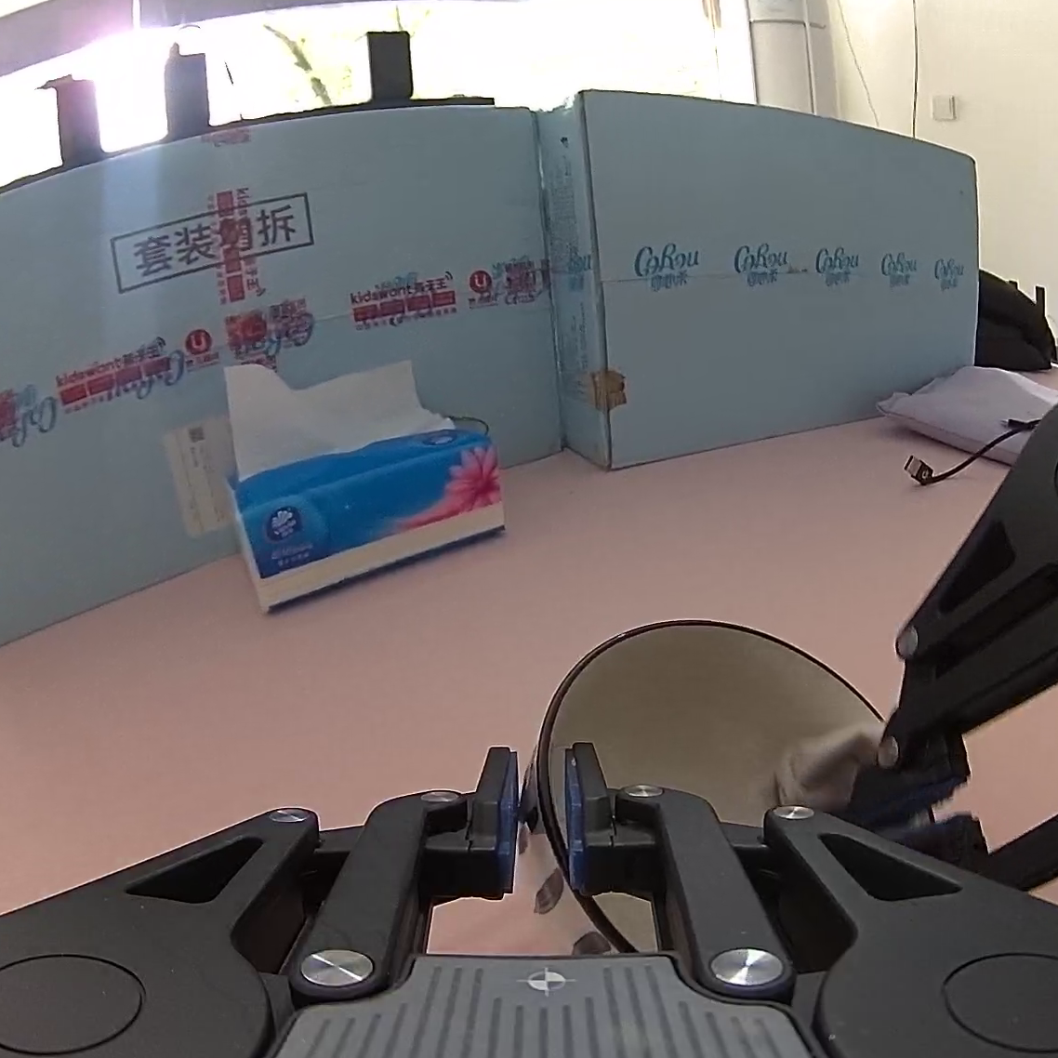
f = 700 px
To keep the white tissue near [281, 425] in the shot while discarding one half, left or right, which half goes?
=> right
Could the gripper sweep through the whole right half of the photo and hit the white tissue?
=> no
